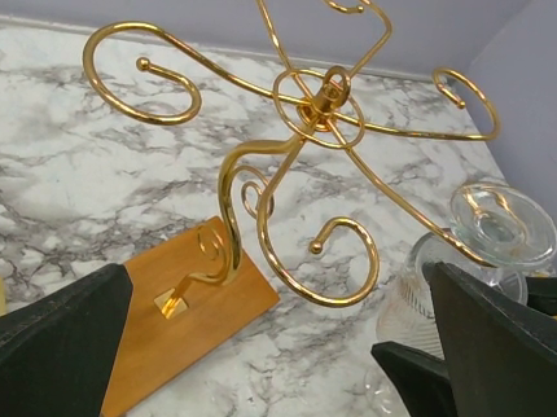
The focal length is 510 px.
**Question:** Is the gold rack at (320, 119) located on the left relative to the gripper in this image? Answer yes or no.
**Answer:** No

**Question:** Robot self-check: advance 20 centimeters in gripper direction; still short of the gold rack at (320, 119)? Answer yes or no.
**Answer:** No

